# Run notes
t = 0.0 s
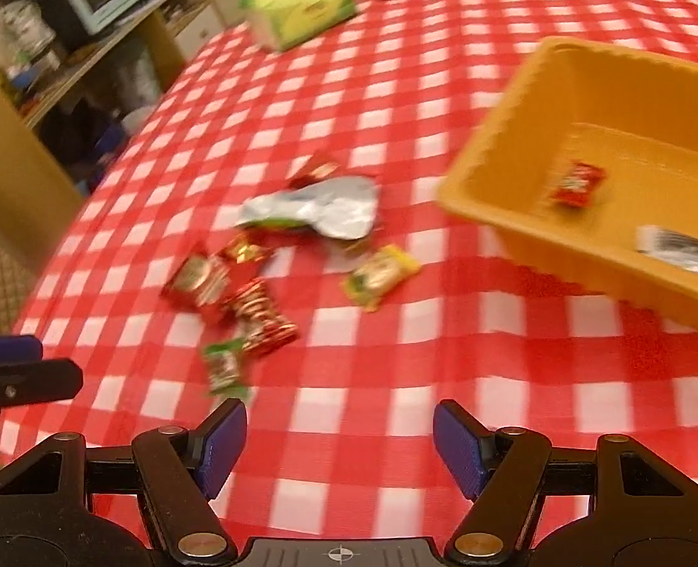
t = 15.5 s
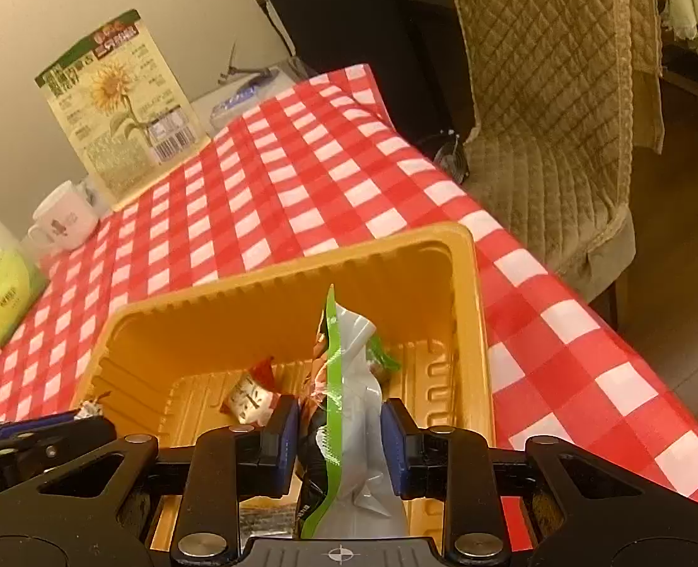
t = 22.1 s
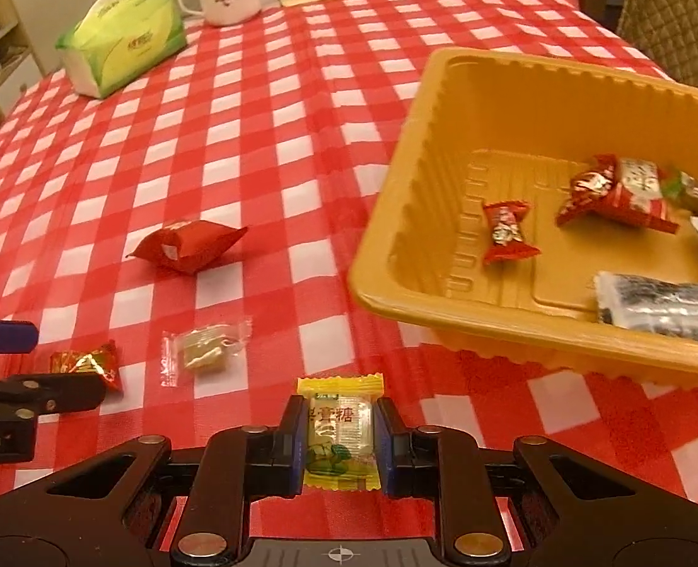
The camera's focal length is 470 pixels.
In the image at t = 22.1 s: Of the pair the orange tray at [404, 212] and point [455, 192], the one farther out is point [455, 192].
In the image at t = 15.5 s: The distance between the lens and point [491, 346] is 10.5 in.
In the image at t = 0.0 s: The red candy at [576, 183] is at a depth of 10.8 in.
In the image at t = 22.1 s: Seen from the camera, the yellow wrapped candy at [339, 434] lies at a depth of 4.9 in.
